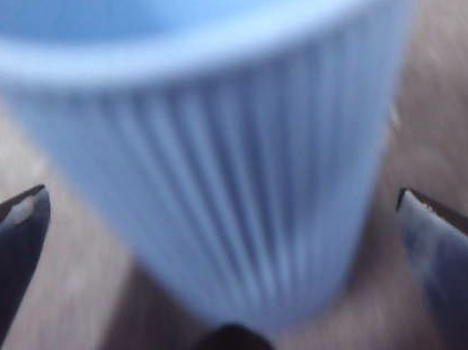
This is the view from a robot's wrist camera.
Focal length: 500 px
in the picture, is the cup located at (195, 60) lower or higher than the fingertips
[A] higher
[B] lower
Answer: A
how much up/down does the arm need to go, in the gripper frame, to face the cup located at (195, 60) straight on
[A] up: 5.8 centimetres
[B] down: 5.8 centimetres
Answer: A
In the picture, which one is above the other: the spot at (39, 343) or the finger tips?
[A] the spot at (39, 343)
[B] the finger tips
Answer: B
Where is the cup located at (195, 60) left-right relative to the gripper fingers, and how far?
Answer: left: 0.3 centimetres
